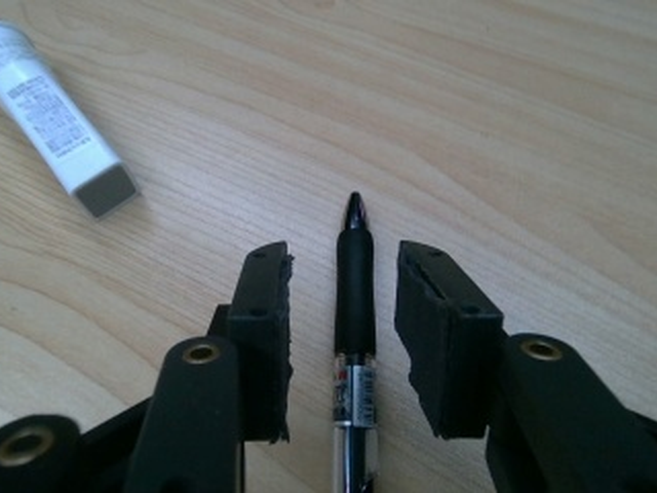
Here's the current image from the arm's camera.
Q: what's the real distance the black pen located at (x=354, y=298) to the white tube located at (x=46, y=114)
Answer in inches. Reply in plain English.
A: Straight-line distance, the black pen located at (x=354, y=298) to the white tube located at (x=46, y=114): 4.7 inches.
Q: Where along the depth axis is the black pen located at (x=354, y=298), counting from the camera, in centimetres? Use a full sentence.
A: The estimated depth of the black pen located at (x=354, y=298) from the camera is 13.2 centimetres.
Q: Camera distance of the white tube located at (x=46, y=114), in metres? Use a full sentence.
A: The white tube located at (x=46, y=114) is at a depth of 0.146 metres.
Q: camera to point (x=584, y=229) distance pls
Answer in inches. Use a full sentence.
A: Point (x=584, y=229) sits 6.0 inches from the camera.
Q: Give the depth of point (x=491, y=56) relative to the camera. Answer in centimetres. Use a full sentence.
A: The camera sees point (x=491, y=56) at a depth of 18.8 centimetres.
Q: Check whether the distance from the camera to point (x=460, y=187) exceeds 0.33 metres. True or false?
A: false
